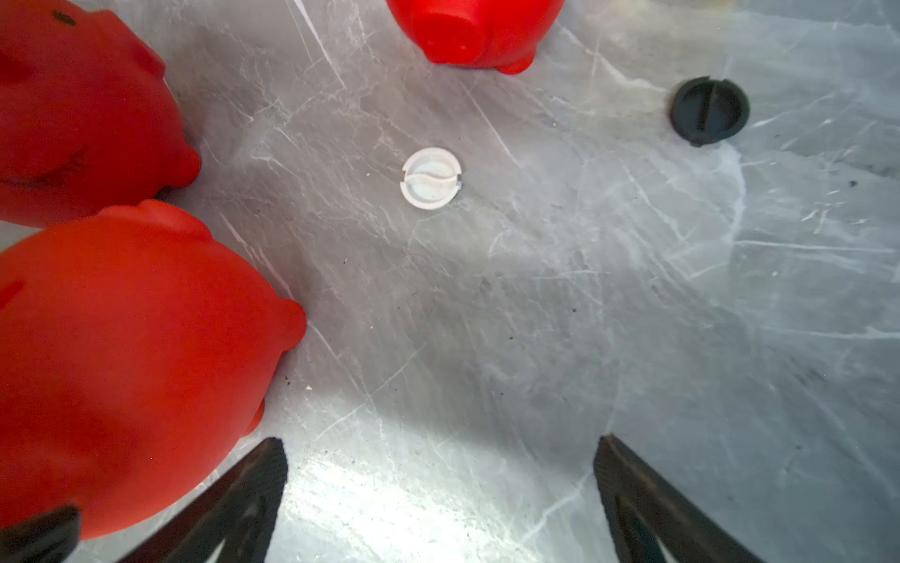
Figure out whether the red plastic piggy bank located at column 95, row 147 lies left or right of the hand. Hmm, left.
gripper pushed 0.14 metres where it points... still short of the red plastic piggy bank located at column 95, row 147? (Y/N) N
